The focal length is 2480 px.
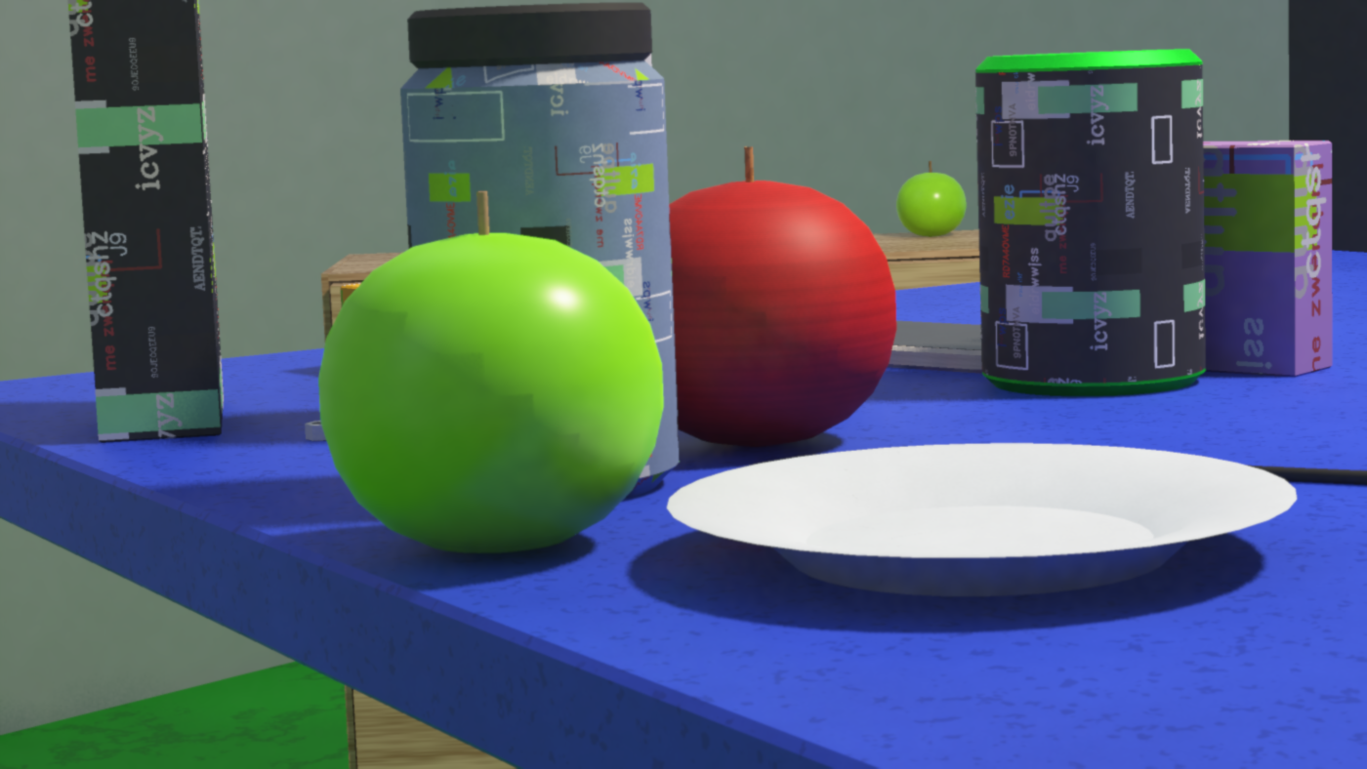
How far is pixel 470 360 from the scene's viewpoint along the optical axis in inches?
21.51

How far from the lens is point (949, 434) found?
73.5cm

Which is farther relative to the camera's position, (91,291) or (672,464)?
(91,291)

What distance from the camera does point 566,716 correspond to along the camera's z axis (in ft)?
1.60

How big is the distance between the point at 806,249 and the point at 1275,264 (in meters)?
0.21

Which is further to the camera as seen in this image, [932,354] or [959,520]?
[932,354]

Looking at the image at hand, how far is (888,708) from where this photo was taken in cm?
43.5

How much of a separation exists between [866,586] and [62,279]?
115.41 inches

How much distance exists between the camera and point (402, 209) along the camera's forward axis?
373.7 centimetres

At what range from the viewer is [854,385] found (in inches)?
27.74

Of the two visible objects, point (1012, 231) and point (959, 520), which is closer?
point (959, 520)

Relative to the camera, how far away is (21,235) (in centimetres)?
327.4

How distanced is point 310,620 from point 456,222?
0.11 metres

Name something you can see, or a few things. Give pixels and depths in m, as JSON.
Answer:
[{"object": "plate", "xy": [981, 513], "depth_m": 0.589}]

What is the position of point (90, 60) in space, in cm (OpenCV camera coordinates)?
(-18.3, -10.0, 76.7)

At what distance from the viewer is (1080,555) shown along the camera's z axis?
511 mm

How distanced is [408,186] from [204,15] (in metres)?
2.91

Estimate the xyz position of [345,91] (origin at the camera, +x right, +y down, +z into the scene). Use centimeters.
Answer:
(-49.7, -43.1, 364.4)
